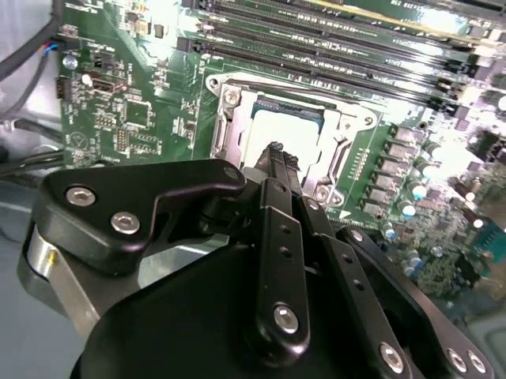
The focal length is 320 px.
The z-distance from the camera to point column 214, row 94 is 0.187 m.
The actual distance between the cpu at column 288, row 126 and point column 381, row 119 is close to 0.055 m.
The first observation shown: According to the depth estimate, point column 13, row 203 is 0.235 m from the camera.
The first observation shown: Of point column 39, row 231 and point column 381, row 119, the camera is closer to point column 39, row 231.
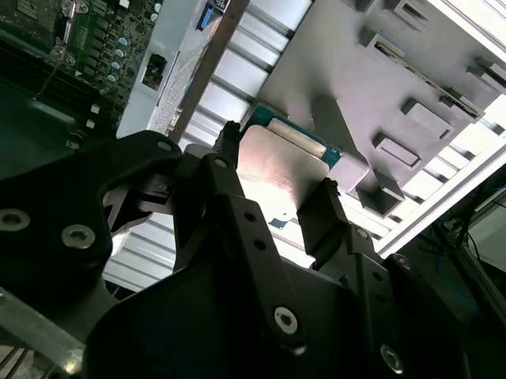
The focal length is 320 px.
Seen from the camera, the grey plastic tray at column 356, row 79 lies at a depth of 0.329 m.
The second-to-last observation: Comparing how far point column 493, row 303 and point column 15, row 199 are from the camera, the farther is point column 15, row 199.
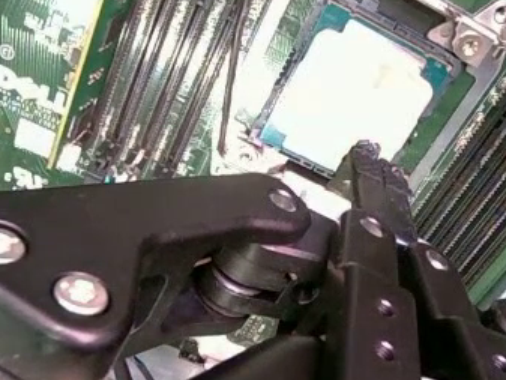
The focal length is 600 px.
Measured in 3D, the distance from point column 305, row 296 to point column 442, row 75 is 0.108 m.
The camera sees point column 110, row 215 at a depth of 0.088 m.
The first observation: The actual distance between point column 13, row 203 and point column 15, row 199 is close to 0.005 m.
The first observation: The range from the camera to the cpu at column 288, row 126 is 0.185 m.
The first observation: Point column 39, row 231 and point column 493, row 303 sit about 0.256 m from each other.
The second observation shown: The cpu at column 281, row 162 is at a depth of 0.141 m.
